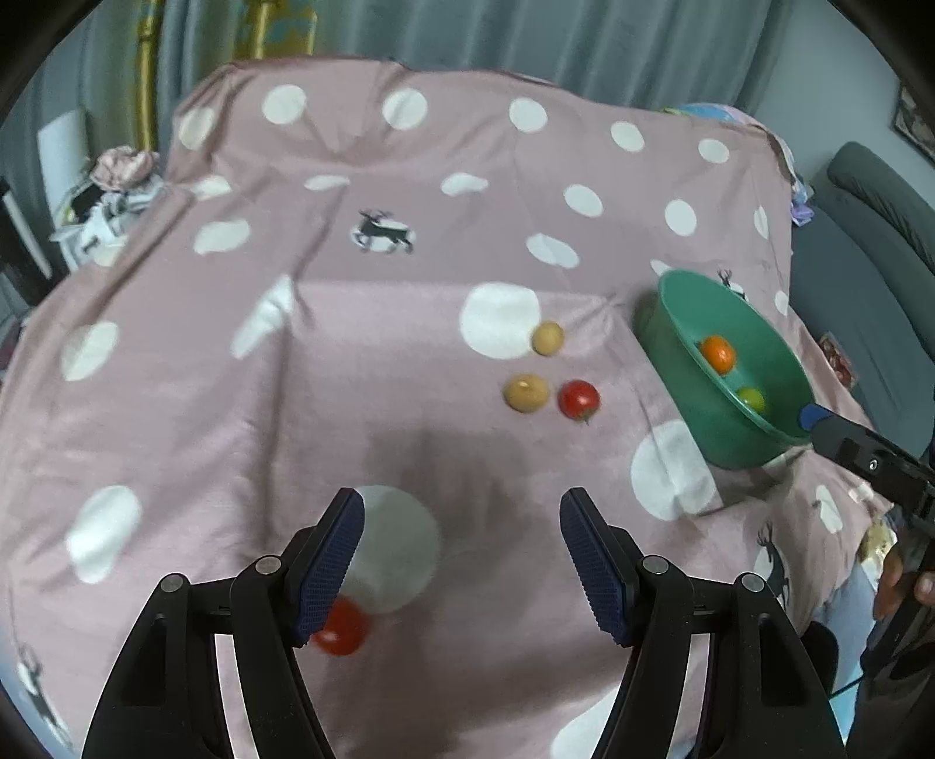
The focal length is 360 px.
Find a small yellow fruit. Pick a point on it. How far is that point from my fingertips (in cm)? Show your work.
Where the fingertips would meet: at (463, 492), depth ≈ 13.1 cm
Small yellow fruit: at (527, 391), depth ≈ 23.2 cm
Ahead = object depth - fingertip depth = 23.2 - 13.1 = 10.1 cm
Right of the fingertips ≈ 4.1 cm
Down from the fingertips ≈ -3.9 cm
Total distance = sqrt(ahead^2 + right^2 + down^2) = sqrt(10.1^2 + 4.1^2 + (-3.9)^2) = 11.6 cm
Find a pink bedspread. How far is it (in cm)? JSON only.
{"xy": [342, 272], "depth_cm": 27.3}
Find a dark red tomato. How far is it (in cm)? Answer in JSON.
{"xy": [345, 628], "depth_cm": 12.6}
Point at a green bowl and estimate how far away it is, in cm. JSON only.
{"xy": [693, 306], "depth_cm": 32.1}
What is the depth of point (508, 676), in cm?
13.9
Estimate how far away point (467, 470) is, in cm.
21.1
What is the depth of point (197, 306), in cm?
24.0
